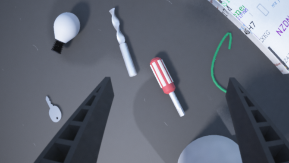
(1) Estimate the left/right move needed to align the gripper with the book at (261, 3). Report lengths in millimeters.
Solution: About 120 millimeters to the right.
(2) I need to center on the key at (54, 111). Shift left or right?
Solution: I'd say left.
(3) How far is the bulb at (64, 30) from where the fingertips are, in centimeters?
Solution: The gap is 17.7 centimeters.
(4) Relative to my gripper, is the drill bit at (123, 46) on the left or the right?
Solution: Easy: left.
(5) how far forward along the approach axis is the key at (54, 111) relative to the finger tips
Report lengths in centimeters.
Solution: About 6.6 centimeters.
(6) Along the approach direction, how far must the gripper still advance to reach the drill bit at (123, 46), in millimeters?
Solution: It's 113 millimeters.
